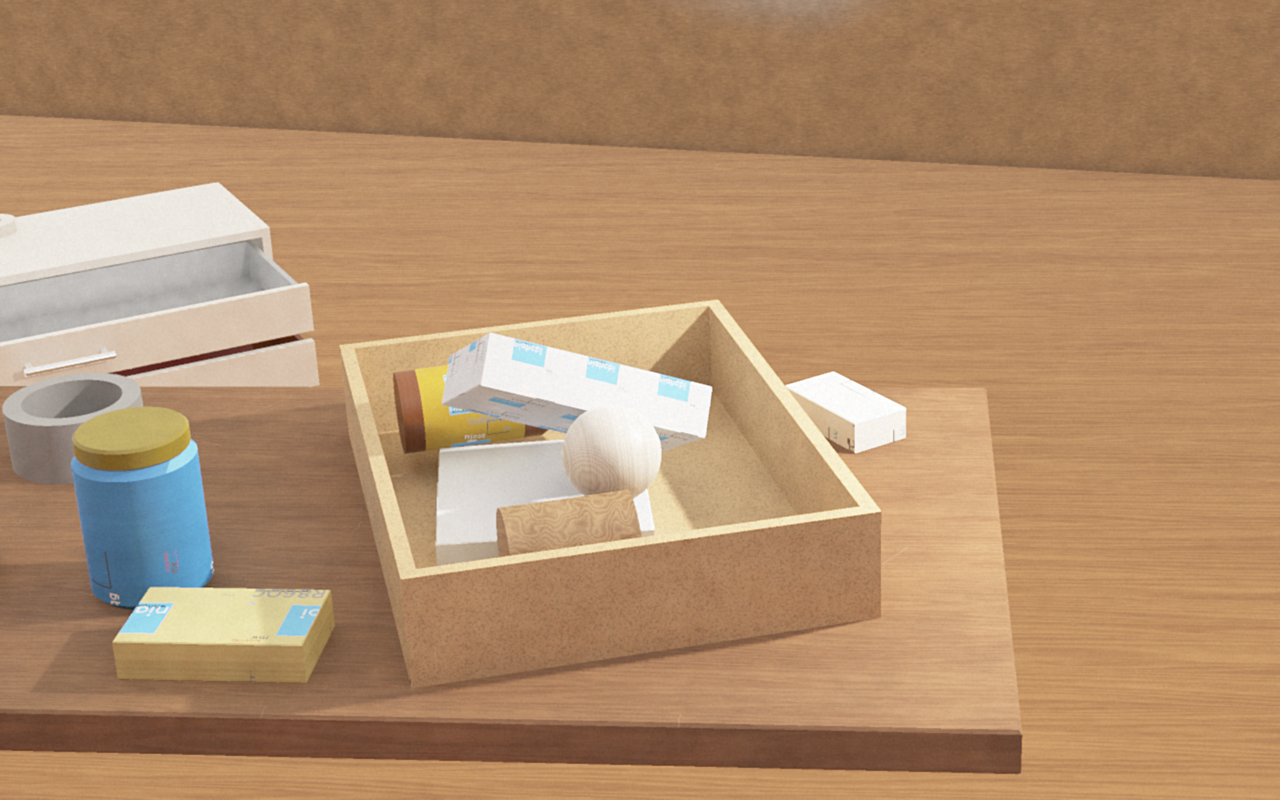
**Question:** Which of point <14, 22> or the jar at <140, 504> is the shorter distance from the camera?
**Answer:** The jar at <140, 504>.

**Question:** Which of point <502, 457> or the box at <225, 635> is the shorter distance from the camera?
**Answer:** The box at <225, 635>.

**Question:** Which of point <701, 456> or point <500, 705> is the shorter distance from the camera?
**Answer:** Point <500, 705>.

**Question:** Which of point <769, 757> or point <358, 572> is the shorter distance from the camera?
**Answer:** Point <769, 757>.

